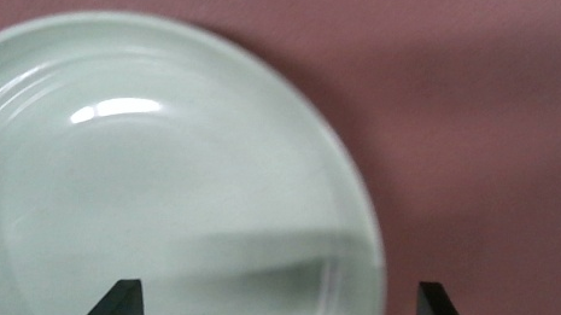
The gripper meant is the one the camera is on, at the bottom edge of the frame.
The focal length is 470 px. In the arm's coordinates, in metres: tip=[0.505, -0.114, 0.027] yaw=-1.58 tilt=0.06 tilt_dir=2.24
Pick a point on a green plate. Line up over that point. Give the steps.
Green plate: at (101, 198)
Spot straight below the gripper: (286, 277)
Error right in the picture ≈ -0.076 m
Error up in the picture ≈ 0.033 m
Picture right, in the arm's axes = (cos(yaw), sin(yaw)) = (cos(-1.58), sin(-1.58)) = (-0.009, -1.000)
Picture up, in the arm's axes = (-sin(yaw), cos(yaw)) = (1.000, -0.009)
Move = error right × picture right + error up × picture up = -0.076 × (-0.009, -1.000) + 0.033 × (1.000, -0.009) = (0.034, 0.076) m
Target = tip + move = (0.505, -0.114) + (0.034, 0.076) = (0.539, -0.038) m
Length of the move = √(0.034² + 0.076²) = 0.083 m
Lined up before the move (within 0.02 m)? 0.083 ≥ 0.02, so no
